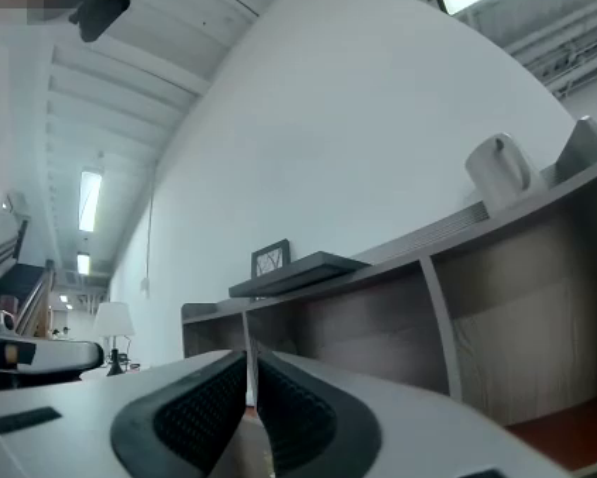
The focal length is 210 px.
Do you think pixel (123, 296) or pixel (178, 134) is closer to the camera? -> pixel (178, 134)
Compute the depth of pixel (445, 284) in camera coordinates. -> 30 centimetres
Pixel (113, 279) is further than pixel (112, 152) by how much? -> 137 centimetres
